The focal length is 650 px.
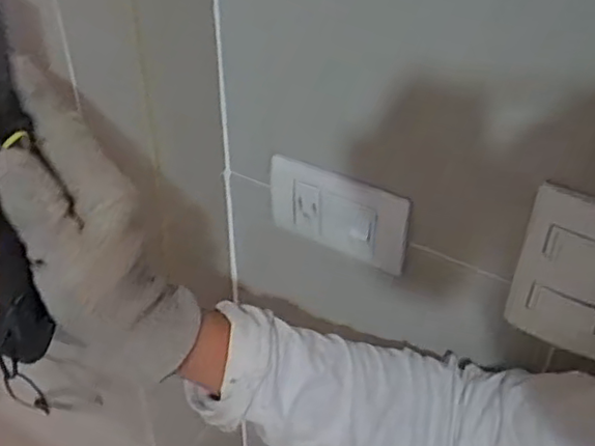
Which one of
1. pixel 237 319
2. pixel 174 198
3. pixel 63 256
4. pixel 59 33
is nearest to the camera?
pixel 63 256

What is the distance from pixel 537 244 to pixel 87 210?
0.849ft

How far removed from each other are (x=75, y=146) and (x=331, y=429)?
0.235m

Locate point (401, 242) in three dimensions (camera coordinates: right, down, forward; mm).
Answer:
(74, 13, 462)

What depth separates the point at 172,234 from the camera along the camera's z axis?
501 millimetres

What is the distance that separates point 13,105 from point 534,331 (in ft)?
1.119

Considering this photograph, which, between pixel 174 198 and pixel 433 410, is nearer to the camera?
pixel 433 410

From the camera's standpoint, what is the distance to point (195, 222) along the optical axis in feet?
1.683

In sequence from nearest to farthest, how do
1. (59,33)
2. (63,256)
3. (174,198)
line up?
(63,256), (59,33), (174,198)

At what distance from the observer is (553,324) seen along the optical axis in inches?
16.39

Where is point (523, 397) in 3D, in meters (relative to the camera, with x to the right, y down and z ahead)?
(0.136, 0.105, 0.395)

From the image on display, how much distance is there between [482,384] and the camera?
429 mm

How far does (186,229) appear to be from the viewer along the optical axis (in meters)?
0.508

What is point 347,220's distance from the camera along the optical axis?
471mm

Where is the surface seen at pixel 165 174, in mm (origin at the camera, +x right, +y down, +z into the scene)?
(-97, -36, 474)

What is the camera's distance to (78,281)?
12.56 inches

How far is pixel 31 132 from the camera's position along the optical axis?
31.6cm

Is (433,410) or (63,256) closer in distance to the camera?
(63,256)

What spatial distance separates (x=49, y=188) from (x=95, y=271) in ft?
0.153

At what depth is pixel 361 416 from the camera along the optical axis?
0.414 meters

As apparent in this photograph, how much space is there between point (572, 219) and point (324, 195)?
173 mm

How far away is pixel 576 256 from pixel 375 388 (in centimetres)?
14.5

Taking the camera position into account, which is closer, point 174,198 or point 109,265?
point 109,265
